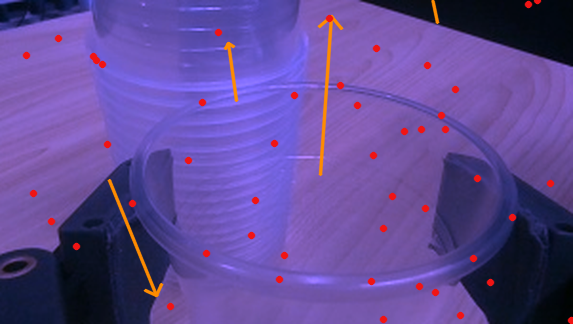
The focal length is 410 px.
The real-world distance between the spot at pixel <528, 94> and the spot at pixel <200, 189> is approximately 0.314 m.
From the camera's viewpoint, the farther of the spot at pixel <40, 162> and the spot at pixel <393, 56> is the spot at pixel <393, 56>.
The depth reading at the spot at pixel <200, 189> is 0.114 m.
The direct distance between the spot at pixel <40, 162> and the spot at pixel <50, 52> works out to 0.151 m.
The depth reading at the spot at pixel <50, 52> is 0.326 m.
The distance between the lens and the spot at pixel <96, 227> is 0.069 m.
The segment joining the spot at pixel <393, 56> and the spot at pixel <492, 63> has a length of 0.090 m.
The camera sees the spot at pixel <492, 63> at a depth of 0.378 m.
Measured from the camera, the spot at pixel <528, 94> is 0.335 m away.
